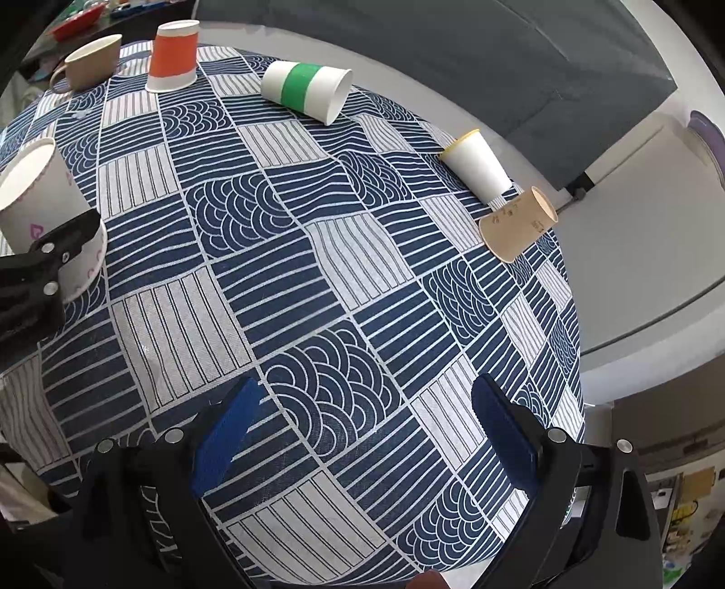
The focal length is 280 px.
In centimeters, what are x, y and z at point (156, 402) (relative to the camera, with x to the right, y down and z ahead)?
(-11.4, 5.6, 11.6)

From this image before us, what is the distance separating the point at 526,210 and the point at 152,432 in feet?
1.227

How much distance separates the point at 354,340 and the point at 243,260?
93mm

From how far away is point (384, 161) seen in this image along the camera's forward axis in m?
0.288

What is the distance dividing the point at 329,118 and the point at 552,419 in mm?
434

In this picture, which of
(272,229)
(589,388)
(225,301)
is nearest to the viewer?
(225,301)

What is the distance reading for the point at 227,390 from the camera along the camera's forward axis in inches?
5.45

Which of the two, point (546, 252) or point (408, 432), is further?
point (546, 252)

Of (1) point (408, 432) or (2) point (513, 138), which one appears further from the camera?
(2) point (513, 138)

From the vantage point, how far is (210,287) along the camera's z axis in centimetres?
15.7

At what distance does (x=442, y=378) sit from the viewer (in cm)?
20.5

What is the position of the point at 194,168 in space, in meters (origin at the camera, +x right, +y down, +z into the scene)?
(-0.139, -0.111, 0.183)

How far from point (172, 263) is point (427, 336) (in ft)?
0.637

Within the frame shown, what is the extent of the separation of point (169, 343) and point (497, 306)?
0.289m

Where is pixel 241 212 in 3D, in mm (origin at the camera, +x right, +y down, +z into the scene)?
(-90, -67, 188)

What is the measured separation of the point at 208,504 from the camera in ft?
0.346

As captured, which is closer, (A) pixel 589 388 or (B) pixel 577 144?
(B) pixel 577 144

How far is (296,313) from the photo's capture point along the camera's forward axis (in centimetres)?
17.7

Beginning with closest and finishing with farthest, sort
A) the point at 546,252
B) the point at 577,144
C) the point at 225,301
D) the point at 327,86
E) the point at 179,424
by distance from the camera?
the point at 179,424
the point at 225,301
the point at 327,86
the point at 546,252
the point at 577,144

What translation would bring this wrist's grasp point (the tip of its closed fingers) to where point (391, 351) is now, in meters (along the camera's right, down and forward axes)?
(0.020, -0.001, 0.066)

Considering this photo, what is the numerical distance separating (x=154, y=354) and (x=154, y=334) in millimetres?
12

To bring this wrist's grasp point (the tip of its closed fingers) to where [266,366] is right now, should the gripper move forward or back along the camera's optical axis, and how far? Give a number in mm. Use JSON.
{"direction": "forward", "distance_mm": 25}

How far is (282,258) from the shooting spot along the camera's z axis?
18.7cm

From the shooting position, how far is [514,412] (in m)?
0.079

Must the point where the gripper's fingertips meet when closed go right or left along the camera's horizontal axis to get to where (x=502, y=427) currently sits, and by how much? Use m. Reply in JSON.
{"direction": "right", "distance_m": 0.048}

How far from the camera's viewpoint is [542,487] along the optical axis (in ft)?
0.153

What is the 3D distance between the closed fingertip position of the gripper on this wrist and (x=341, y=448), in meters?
0.060
